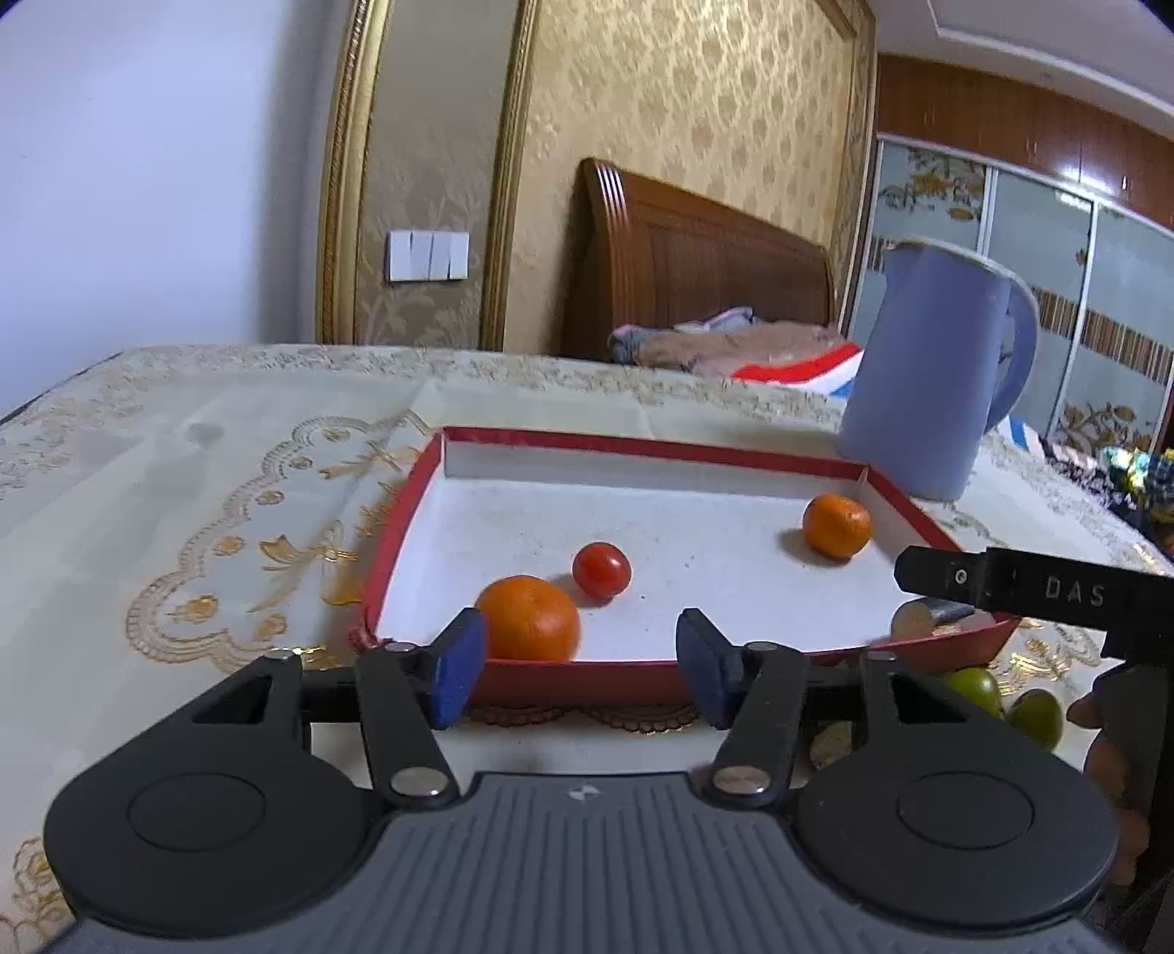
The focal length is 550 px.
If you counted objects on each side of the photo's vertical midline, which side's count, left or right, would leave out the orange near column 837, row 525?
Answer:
Left.
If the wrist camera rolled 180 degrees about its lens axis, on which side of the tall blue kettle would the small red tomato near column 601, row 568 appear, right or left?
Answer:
Right.
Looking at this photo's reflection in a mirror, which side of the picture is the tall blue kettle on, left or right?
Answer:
Left.
